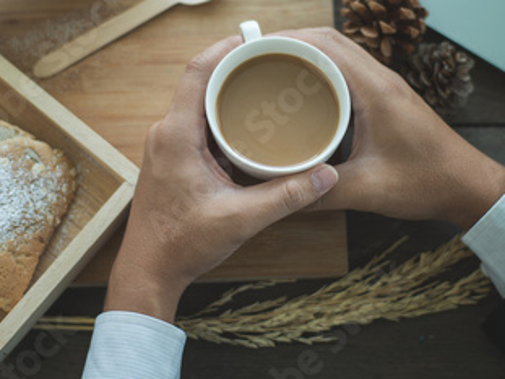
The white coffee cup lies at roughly 46 centimeters from the camera.
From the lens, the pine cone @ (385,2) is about 53 centimeters away.
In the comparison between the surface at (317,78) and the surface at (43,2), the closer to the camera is the surface at (317,78).
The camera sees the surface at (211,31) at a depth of 56 centimeters.
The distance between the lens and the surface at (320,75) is 46 centimeters.
